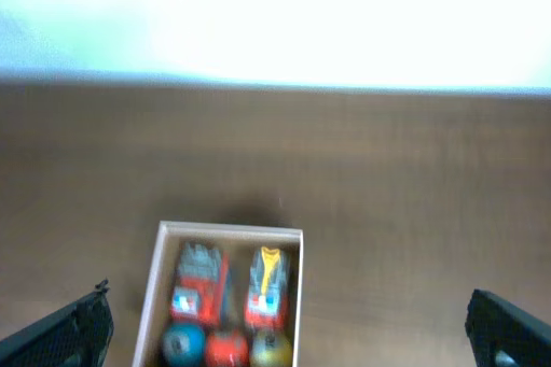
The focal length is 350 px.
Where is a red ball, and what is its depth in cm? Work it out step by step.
Pixel: (226, 342)
Edge pixels: (205, 353), (248, 353)
Size in pixels = 248 - 205 = 43 px
Actual size ~ 5.6 cm
Depth = focal length * actual size / size in pixels = 350 * 5.6 / 43 = 45.6 cm
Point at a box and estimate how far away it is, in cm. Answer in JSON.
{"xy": [177, 233], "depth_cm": 48.9}
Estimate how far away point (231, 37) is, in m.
0.574
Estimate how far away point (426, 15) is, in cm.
49.2
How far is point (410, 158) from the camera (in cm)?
58.5
